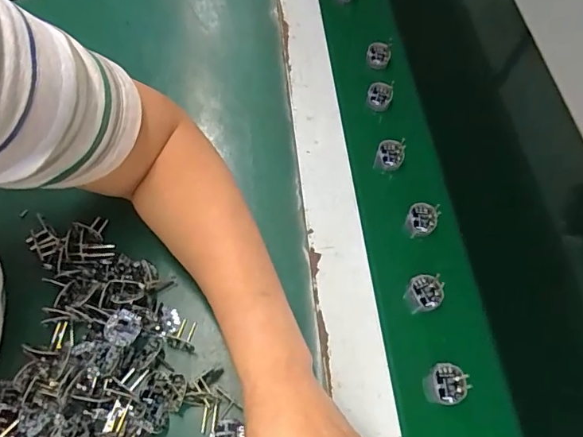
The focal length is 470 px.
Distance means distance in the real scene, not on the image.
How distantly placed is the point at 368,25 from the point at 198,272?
1.306 ft

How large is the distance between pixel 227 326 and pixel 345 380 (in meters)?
0.104

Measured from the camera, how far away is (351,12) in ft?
1.926

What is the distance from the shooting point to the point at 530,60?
2.421 feet

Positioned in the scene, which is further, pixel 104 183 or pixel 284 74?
pixel 284 74

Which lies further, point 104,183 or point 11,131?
point 104,183

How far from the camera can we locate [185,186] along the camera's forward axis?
13.60 inches

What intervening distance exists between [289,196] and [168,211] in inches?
4.64

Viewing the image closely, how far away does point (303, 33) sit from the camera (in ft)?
1.697

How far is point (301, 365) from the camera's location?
30.1 centimetres

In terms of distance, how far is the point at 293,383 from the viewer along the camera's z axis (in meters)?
0.287

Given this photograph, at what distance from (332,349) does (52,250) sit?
0.231 metres

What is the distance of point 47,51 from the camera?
10.31 inches

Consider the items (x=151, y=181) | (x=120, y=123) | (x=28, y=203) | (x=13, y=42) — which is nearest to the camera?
(x=13, y=42)

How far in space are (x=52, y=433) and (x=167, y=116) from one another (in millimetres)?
226

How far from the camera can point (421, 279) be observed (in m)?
0.391

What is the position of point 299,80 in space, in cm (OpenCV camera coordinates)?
(0.9, -14.5, 48.8)

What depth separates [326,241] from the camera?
0.396 metres

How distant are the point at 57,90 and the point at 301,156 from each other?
0.230 m

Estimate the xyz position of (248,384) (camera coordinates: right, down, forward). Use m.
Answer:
(-0.026, 0.102, 0.288)

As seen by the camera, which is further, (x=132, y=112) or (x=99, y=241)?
(x=99, y=241)

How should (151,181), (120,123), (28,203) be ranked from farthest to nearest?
(28,203) > (151,181) > (120,123)

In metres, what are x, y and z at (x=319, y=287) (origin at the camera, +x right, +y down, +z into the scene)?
(0.023, 0.056, 0.382)
